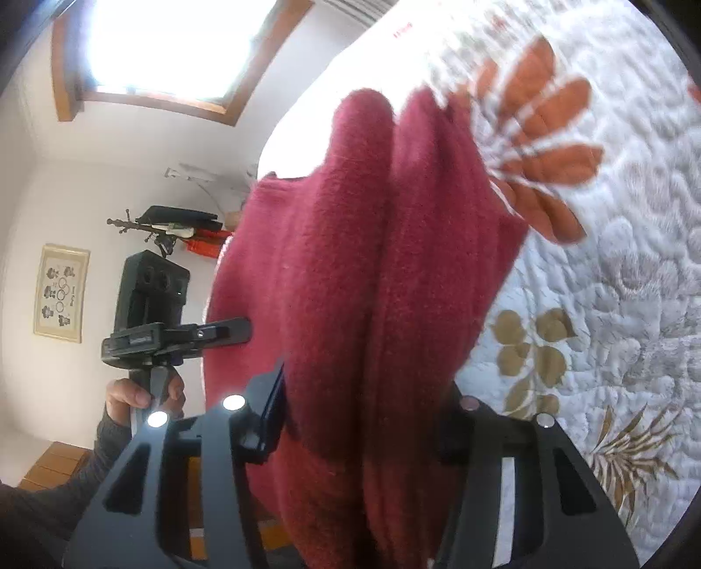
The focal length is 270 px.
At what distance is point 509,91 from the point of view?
0.428ft

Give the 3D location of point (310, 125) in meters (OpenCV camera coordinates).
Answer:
(-0.178, -0.689, 0.978)

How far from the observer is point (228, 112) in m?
1.702

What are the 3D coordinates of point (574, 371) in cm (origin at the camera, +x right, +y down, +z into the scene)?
(13.5, 5.1, 11.8)

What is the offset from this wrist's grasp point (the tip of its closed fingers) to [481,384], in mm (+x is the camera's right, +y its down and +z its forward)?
(84, 27, 28)

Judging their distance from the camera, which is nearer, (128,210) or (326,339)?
(326,339)

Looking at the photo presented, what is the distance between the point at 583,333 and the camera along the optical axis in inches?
4.53

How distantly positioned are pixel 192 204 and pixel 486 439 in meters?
3.039

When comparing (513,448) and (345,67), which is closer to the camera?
(513,448)

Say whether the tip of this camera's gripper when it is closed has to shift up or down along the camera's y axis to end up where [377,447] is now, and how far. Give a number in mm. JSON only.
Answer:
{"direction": "down", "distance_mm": 22}

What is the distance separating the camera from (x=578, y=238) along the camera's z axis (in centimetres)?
11.5

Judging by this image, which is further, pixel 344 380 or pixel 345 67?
pixel 345 67

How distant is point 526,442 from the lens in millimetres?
63

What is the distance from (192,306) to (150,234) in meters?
0.850

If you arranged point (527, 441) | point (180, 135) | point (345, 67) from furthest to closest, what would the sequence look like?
point (180, 135), point (345, 67), point (527, 441)

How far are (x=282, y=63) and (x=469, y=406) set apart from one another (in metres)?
2.052

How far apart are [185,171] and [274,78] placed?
1.527 m

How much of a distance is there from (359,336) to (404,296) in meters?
0.019

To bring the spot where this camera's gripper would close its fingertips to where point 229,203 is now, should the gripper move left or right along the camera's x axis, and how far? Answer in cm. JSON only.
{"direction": "left", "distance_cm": 134.9}

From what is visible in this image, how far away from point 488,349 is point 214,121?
99.07 inches

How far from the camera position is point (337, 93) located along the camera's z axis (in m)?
0.815

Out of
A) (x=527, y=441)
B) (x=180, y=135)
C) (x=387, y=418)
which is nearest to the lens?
(x=527, y=441)

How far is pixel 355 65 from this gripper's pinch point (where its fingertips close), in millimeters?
1030

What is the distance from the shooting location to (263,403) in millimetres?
86

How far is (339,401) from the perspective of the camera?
8.8 cm

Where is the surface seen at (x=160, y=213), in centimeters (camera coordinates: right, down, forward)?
(-167.4, -65.6, 185.1)

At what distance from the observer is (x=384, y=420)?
8.6 centimetres
